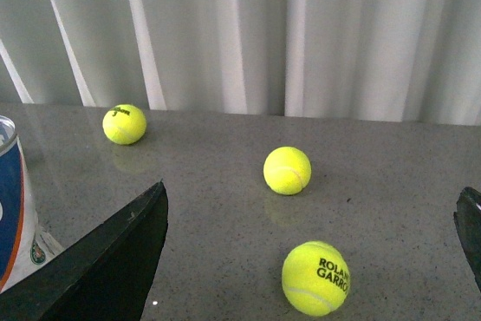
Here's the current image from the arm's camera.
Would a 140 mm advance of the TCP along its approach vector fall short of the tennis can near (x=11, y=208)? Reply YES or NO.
NO.
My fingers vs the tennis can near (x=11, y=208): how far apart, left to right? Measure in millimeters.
177 left
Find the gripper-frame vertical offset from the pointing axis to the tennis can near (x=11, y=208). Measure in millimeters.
89 down
